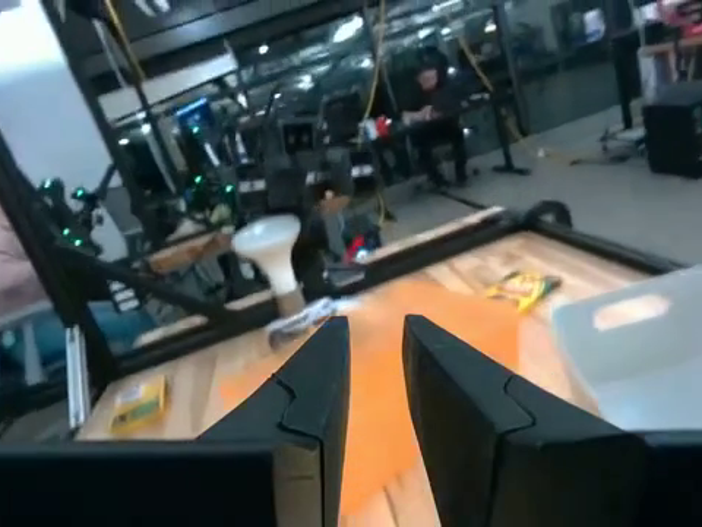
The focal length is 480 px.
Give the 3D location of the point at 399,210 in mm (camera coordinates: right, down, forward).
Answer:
(452, -495, 4479)

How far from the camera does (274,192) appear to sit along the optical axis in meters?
0.598

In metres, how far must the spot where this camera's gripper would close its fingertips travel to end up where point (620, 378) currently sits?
0.369

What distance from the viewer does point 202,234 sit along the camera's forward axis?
1.826 meters

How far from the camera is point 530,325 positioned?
53.2 cm

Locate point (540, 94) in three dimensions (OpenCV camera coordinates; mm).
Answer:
(1876, -1675, 4782)

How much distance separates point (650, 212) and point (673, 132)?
2.385ft

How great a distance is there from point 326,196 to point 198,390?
307mm

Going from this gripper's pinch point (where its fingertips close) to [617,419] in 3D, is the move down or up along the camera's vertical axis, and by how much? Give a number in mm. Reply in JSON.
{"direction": "down", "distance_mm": 99}

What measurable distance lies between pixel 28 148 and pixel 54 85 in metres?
0.483

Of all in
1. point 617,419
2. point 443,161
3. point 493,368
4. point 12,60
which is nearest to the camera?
point 493,368

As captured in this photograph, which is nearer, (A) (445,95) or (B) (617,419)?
(B) (617,419)

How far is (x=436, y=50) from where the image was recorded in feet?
14.848

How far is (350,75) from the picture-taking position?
14.768ft

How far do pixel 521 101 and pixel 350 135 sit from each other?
15.559 ft

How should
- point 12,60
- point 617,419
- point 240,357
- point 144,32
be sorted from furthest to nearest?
1. point 144,32
2. point 12,60
3. point 240,357
4. point 617,419

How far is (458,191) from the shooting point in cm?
447.6

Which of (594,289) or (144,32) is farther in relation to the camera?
(144,32)

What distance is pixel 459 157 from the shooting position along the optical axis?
15.493 ft

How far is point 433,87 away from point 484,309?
4.438m

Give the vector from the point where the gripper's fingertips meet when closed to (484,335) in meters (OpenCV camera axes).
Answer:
(0.112, 0.047, 0.326)

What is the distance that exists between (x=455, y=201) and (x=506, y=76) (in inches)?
57.41

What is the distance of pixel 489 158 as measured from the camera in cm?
498.5

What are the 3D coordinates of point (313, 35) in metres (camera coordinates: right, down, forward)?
(-0.342, -2.081, 4.372)

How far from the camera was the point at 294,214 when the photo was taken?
621 millimetres

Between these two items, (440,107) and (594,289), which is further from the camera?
(440,107)

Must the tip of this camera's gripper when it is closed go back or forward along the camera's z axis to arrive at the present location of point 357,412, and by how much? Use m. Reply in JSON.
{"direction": "forward", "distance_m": 0.261}
